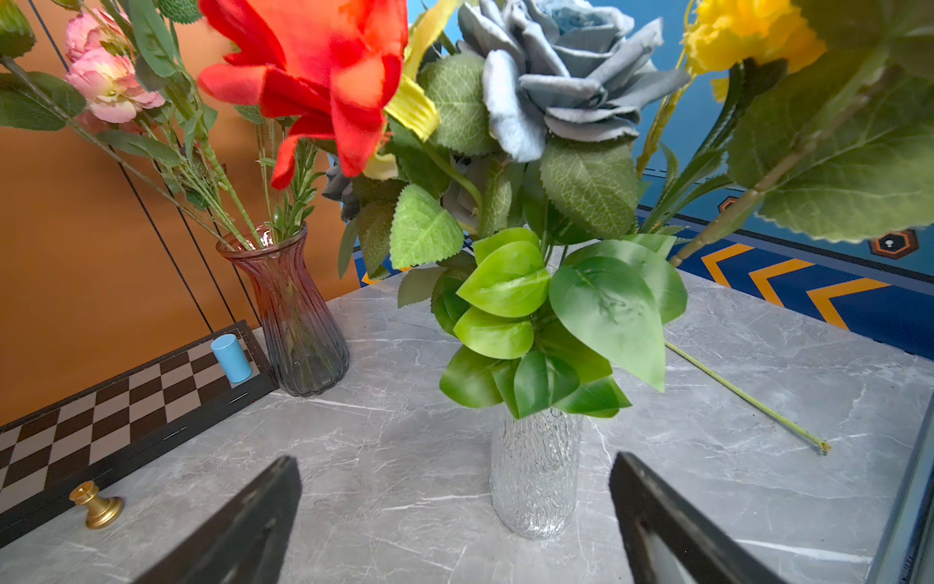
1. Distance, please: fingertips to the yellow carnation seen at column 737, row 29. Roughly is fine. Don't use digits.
eighteen centimetres
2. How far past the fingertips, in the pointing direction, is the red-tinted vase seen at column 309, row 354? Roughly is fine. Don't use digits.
twenty-nine centimetres
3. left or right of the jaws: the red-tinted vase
left
